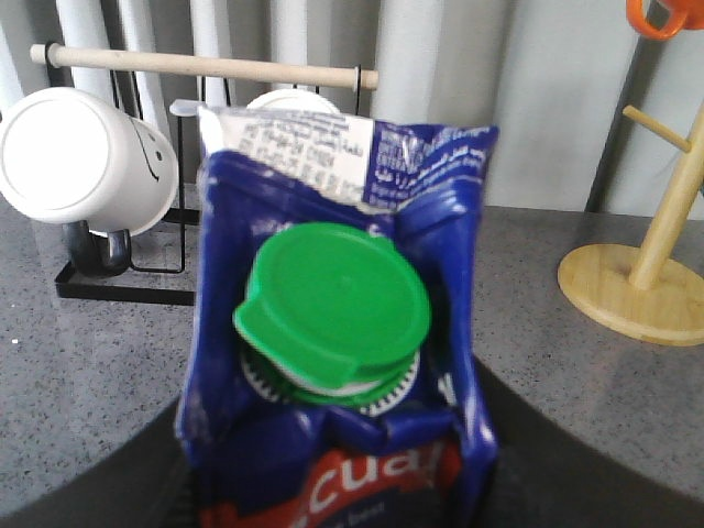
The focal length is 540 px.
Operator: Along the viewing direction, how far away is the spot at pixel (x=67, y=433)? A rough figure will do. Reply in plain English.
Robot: The distance from the camera to the spot at pixel (x=67, y=433) is 32 cm.
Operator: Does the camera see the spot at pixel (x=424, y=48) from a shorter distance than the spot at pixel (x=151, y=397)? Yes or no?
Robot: no
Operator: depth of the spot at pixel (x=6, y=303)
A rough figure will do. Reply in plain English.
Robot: In camera coordinates, the spot at pixel (x=6, y=303) has a depth of 41 cm.
